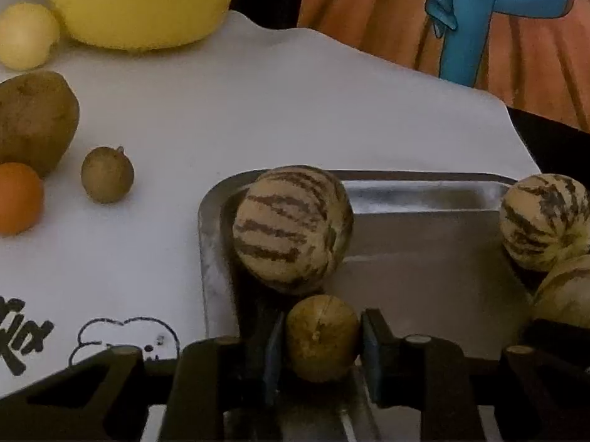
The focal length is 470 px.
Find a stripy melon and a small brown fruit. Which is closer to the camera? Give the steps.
Stripy melon: pixel (293, 228), depth ≈ 17.1 cm
Small brown fruit: pixel (322, 338), depth ≈ 14.0 cm
Compare the depths: 14.0 < 17.1
Answer: small brown fruit
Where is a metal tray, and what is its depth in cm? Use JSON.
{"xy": [418, 269], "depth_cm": 22.1}
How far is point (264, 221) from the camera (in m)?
0.173
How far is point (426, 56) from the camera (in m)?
0.716
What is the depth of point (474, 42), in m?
0.690
